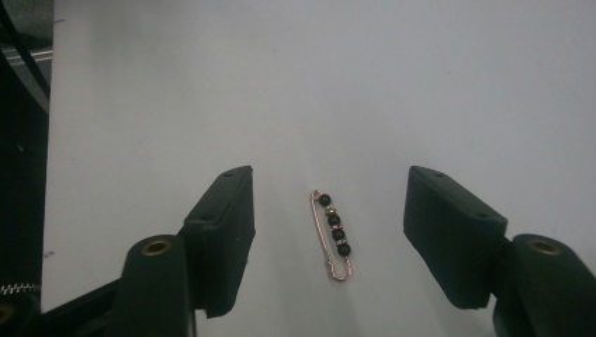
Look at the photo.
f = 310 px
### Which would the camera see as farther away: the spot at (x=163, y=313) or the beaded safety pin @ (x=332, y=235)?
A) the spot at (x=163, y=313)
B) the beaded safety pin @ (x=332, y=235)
B)

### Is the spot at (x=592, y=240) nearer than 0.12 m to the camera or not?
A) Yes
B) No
B)

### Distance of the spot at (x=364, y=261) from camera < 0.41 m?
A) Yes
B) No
A)

